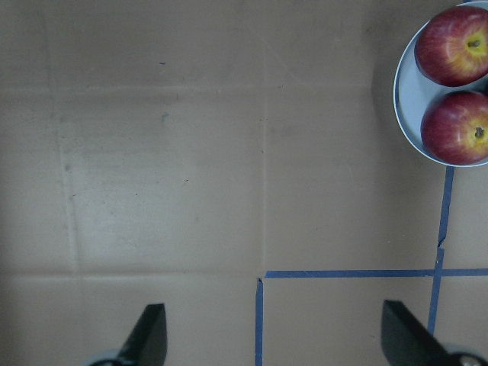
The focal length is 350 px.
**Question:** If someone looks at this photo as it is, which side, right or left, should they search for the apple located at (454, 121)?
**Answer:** Right.

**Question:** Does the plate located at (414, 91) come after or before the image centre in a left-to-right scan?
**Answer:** After.

